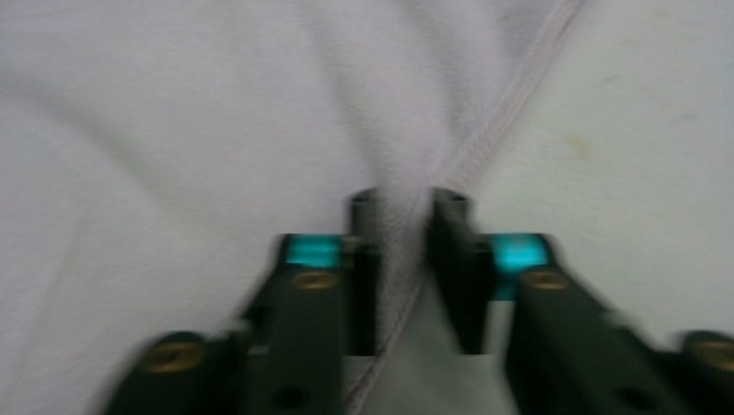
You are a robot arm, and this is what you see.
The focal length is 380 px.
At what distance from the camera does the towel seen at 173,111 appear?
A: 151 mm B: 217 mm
A
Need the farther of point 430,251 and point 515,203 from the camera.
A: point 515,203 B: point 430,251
A
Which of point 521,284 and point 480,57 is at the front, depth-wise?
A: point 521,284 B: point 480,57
A
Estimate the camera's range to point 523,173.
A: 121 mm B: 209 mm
A
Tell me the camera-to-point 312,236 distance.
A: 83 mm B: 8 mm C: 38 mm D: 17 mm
A
